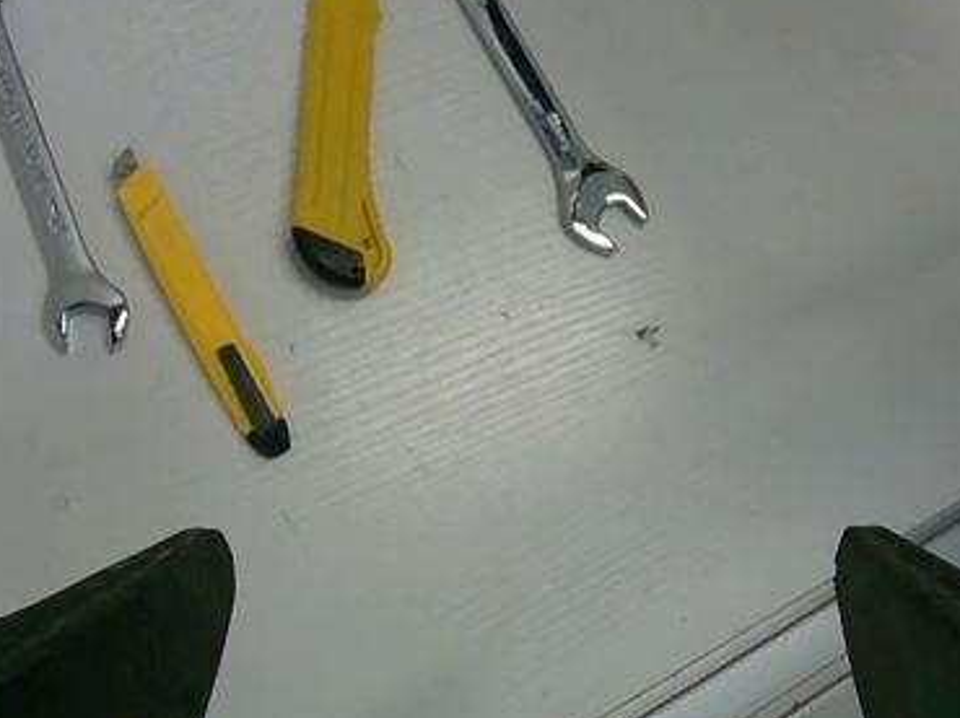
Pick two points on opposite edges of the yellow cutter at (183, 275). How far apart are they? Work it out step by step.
Real span: about 10.7 cm
Edges: (119, 159), (281, 452)
Span in pixels = sqrt((281 - 119)^2 + (452 - 159)^2) = 335 px
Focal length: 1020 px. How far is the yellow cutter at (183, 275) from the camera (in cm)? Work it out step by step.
Distance = focal length * real span / span in pixels = 1020 * 10.7 / 335 = 32.6 cm
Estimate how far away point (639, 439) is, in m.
0.368
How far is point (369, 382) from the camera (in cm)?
34.1
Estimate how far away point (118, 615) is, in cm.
11.4
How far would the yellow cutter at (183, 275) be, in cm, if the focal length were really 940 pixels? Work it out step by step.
Distance = focal length * real span / span in pixels = 940 * 10.7 / 335 = 30.0 cm
